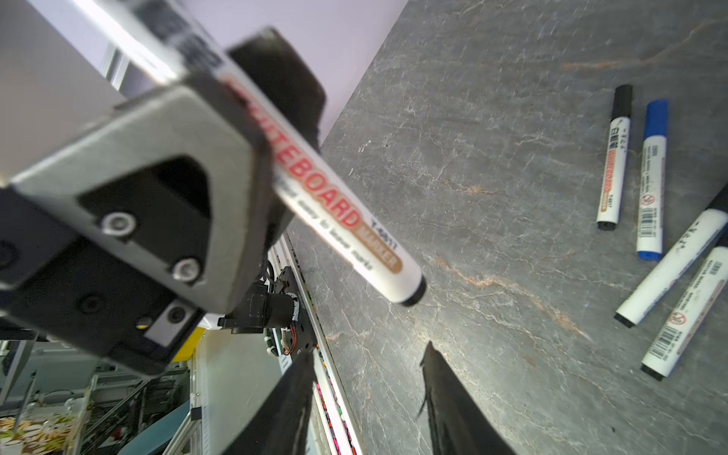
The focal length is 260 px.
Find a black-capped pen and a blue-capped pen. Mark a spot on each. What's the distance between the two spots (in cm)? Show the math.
Black-capped pen: pixel (617, 157), depth ≈ 24.0 cm
Blue-capped pen: pixel (653, 176), depth ≈ 22.0 cm
Offset across the image ≈ 2.4 cm
Depth offset = 24.0 − 22.0 = 2.0 cm
Straight-line distance = √(offset across the image² + depth offset²) = √(2.4² + 2.0²) = 3.1 cm
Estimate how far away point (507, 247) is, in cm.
29.6
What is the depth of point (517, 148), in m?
0.317
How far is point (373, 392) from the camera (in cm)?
36.3
